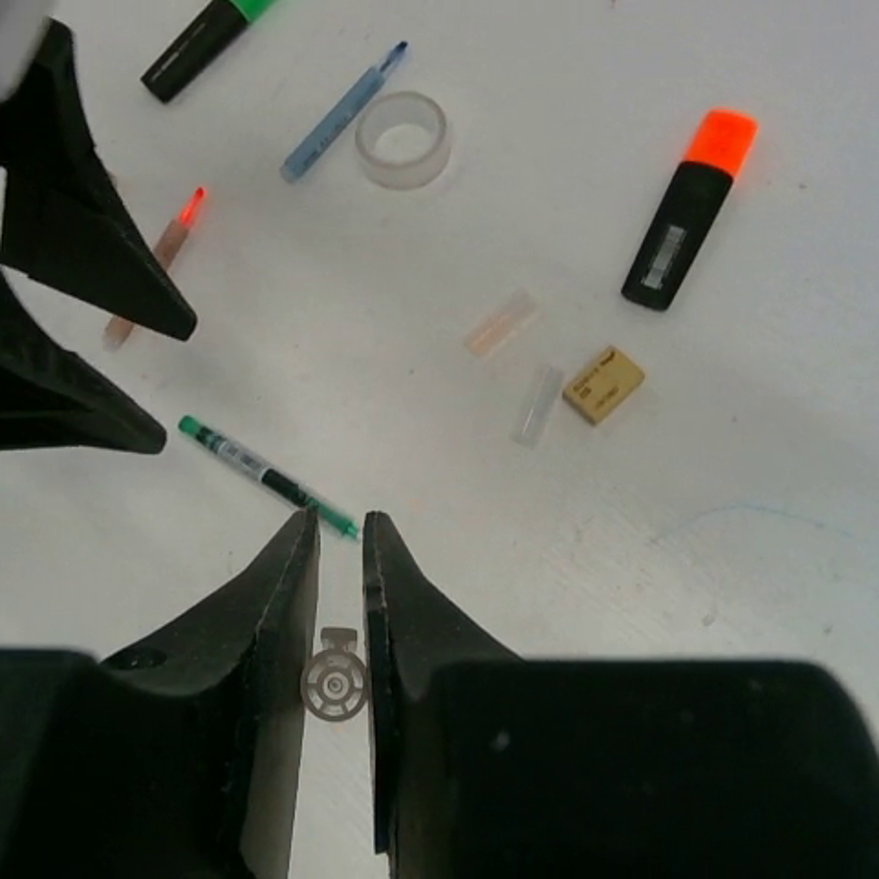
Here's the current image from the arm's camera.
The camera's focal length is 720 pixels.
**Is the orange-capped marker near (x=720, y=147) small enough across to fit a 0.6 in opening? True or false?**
false

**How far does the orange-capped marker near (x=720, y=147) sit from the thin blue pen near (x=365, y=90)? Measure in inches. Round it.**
about 8 in

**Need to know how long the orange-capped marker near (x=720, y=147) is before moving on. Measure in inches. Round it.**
about 4 in

